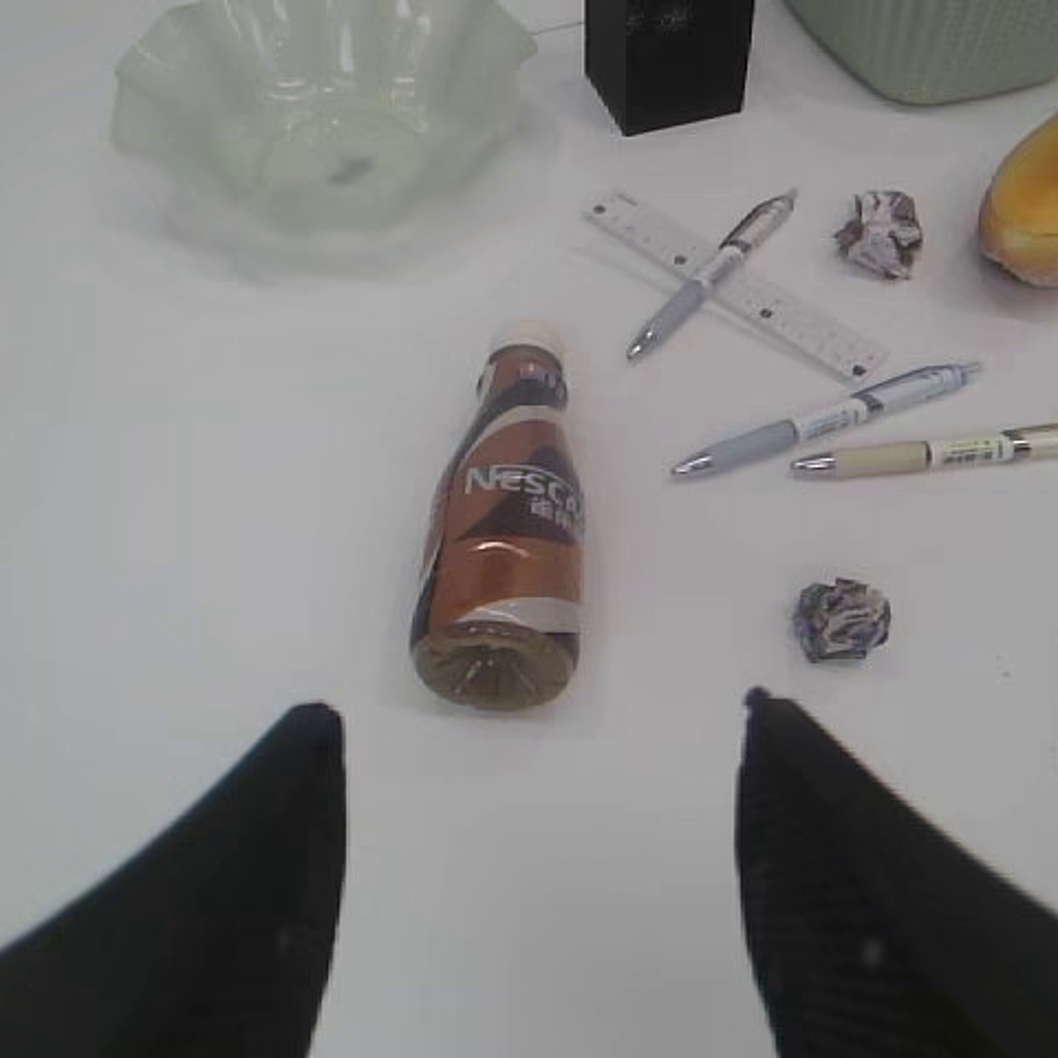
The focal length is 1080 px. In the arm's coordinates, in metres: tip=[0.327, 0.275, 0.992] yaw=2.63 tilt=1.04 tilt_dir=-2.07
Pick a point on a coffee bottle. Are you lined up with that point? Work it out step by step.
Coffee bottle: at (503, 571)
Going straight down, the gripper lands: below the image
Offset right in the image ≈ -0.012 m
Offset up in the image ≈ 0.152 m
Image right, in the arm's axes = (cos(yaw), sin(yaw)) = (cos(2.63), sin(2.63)) = (-0.872, 0.490)
Image up, in the arm's axes = (-sin(yaw), cos(yaw)) = (-0.490, -0.872)
Move = offset right × image right + offset up × image up = -0.012 × (-0.872, 0.490) + 0.152 × (-0.490, -0.872) = (-0.064, -0.138) m
Target = tip + move = (0.327, 0.275) + (-0.064, -0.138) = (0.263, 0.137) m
Distance to move = √((-0.064)² + (-0.138)²) = 0.152 m
Lined up (within 0.02 m)? 0.152 ≥ 0.02, so no
